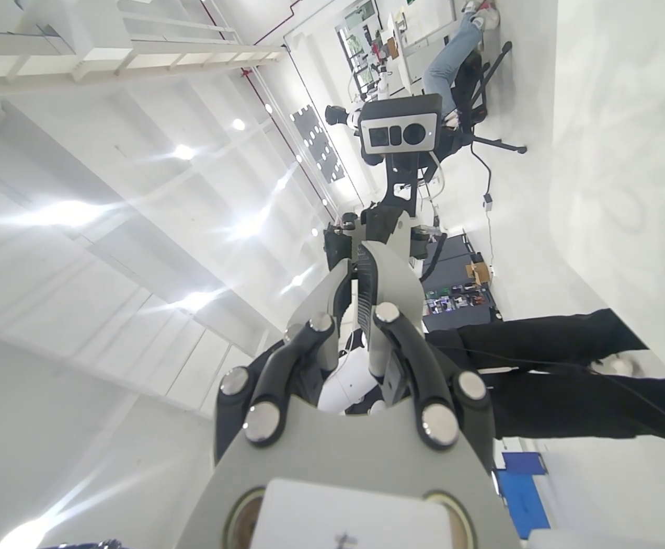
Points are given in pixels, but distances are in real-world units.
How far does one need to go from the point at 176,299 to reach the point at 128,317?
0.539m

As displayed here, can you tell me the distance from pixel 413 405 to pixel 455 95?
2490 millimetres

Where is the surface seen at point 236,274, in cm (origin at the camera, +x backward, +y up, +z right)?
(-425.5, 2.6, -166.1)

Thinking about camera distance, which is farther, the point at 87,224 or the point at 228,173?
the point at 228,173

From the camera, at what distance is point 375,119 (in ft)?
0.549

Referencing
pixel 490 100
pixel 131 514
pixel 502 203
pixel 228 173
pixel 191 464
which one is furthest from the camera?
pixel 228 173

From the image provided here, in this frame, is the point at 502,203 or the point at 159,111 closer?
the point at 502,203

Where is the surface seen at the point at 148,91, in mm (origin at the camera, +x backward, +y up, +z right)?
(-3638, 2822, -2791)

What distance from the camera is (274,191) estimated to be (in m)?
5.035

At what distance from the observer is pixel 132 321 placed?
10.694 ft

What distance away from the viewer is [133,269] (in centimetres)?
333.5

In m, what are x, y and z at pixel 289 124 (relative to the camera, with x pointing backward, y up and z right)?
(-5.410, 3.611, -1.011)

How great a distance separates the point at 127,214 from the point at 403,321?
433.6cm

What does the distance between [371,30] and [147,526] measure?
8270mm

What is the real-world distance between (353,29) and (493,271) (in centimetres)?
542.7

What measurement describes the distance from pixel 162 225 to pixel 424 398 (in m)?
4.346

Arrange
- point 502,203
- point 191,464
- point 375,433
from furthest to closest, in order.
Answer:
point 191,464
point 502,203
point 375,433

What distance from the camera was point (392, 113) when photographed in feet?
0.538

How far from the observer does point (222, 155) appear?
4.311 m

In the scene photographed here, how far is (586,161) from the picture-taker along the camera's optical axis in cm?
21.4

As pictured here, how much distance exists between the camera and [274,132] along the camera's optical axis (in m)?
5.358

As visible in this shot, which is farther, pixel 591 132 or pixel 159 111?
pixel 159 111

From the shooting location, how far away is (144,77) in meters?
3.567
